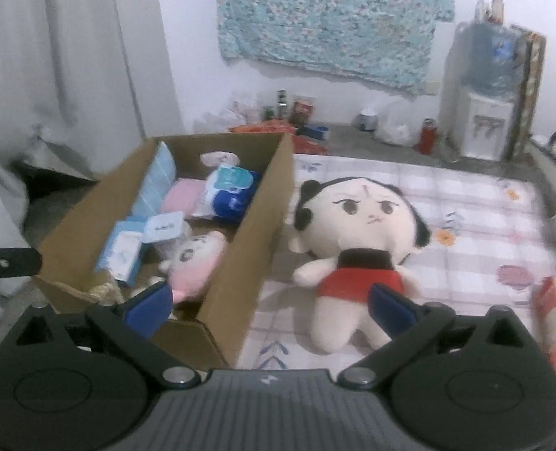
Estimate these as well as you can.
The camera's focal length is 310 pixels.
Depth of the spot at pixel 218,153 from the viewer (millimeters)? 554 mm
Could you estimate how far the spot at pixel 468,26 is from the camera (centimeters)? 119.9 cm
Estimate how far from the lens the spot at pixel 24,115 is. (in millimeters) 1057 mm
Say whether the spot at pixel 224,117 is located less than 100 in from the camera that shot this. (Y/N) Y
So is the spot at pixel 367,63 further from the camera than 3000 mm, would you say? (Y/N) N
